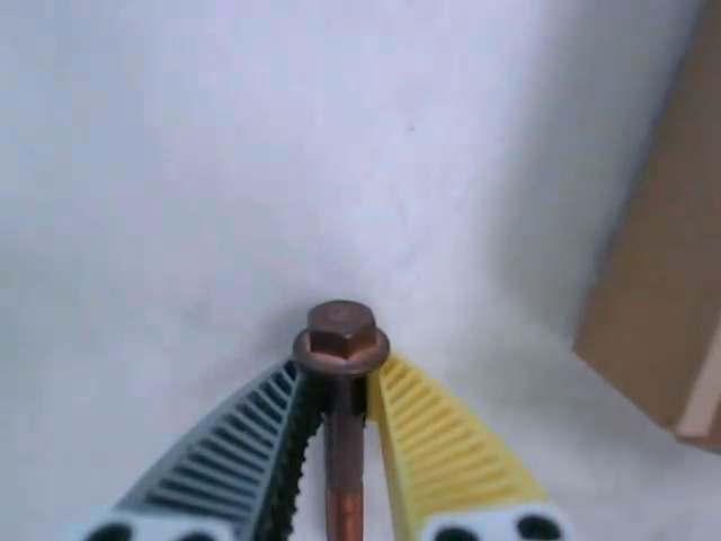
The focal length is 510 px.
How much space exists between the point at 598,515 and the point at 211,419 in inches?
4.33

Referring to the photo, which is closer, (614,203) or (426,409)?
(426,409)

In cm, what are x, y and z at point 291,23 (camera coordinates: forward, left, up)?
(11.8, 1.6, 5.8)

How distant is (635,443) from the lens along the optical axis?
0.14m

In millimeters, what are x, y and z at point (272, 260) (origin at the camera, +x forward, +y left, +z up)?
(128, 22, 3)

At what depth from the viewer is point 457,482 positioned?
0.284 ft

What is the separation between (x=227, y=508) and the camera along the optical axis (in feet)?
0.26

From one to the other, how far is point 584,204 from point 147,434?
12.7 cm

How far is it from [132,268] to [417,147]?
0.252 feet

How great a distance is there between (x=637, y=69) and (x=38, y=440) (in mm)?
177

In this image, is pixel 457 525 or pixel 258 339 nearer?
pixel 457 525

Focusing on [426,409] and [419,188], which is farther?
[419,188]

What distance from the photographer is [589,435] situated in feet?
0.45

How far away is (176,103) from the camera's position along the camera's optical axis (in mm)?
121

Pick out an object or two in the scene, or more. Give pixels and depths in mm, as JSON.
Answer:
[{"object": "copper bolt", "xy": [343, 371], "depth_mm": 107}]

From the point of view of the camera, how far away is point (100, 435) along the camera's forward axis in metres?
0.14

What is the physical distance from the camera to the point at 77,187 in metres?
0.12

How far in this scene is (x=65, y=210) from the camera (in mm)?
125
